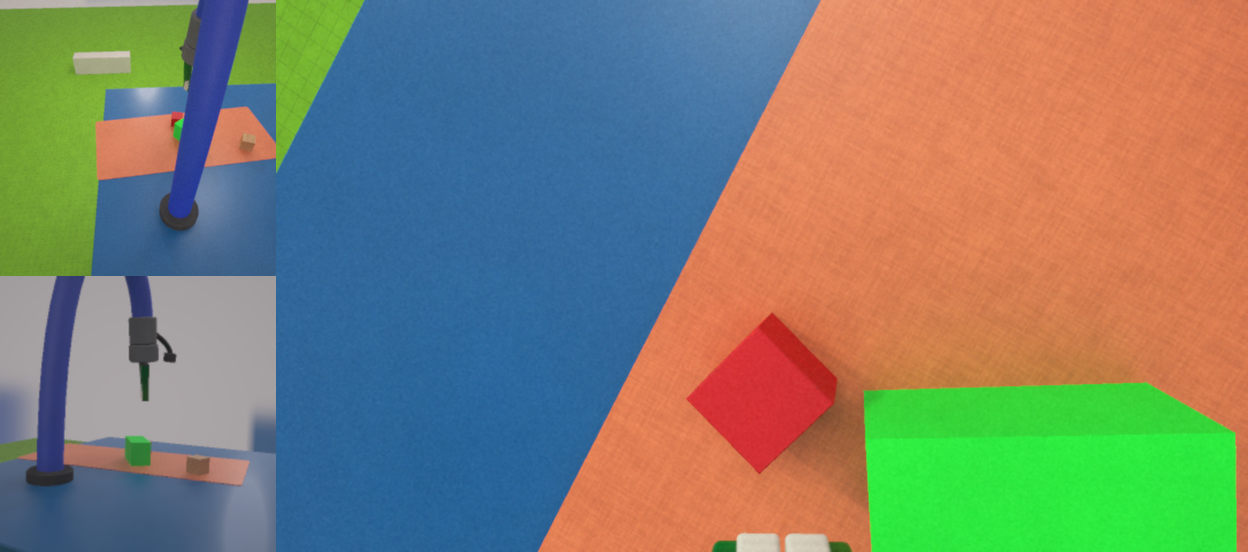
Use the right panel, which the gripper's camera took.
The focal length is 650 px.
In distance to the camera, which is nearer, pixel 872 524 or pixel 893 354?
pixel 872 524

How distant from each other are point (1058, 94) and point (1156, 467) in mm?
124

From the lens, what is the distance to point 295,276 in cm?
27.8

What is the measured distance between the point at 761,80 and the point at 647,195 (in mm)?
61

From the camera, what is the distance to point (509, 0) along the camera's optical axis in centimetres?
25.4

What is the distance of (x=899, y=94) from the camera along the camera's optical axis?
0.234m

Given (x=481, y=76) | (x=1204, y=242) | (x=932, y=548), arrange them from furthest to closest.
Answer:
(x=481, y=76) → (x=1204, y=242) → (x=932, y=548)

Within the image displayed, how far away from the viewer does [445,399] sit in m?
0.272

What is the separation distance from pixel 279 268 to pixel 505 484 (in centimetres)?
13.4

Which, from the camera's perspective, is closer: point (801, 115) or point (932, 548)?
point (932, 548)

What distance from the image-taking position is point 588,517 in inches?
10.46

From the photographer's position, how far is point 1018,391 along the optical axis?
230 millimetres

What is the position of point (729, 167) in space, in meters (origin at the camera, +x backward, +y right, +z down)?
(-0.247, -0.012, -0.041)

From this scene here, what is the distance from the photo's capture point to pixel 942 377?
240mm

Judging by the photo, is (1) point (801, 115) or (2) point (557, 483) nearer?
(1) point (801, 115)

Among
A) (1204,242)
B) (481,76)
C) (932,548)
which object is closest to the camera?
(932,548)

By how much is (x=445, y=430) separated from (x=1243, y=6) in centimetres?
33.4

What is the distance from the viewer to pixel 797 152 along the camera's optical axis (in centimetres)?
24.1

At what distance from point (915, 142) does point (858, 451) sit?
116mm

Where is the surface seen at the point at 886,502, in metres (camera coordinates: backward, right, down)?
(-0.191, 0.037, 0.066)

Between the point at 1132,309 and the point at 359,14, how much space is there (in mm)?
317

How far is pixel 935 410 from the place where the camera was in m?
0.214

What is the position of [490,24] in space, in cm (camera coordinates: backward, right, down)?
(-25.6, -10.6, -9.8)
